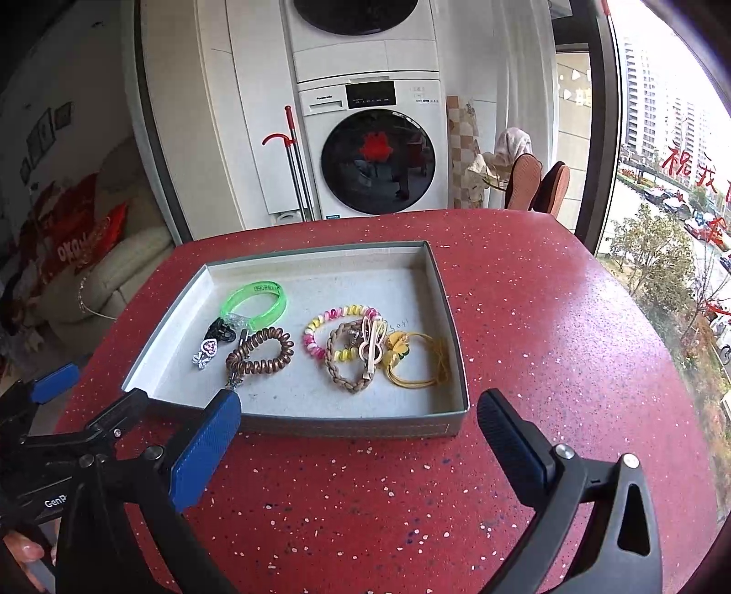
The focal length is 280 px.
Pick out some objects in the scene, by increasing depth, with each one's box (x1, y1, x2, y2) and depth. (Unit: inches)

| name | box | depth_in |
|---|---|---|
| braided beige bracelet | [324, 320, 372, 393] | 8.1 |
| brown coiled hair tie | [226, 327, 294, 388] | 8.7 |
| yellow hair tie | [381, 331, 449, 389] | 8.9 |
| colorful beaded bracelet | [303, 305, 379, 361] | 9.3 |
| green bracelet | [220, 281, 287, 332] | 10.6 |
| shallow white box | [122, 242, 469, 437] | 12.1 |
| brown chair | [532, 161, 570, 217] | 27.2 |
| brown chair | [505, 154, 542, 211] | 27.5 |
| white washing machine | [299, 72, 449, 219] | 40.7 |

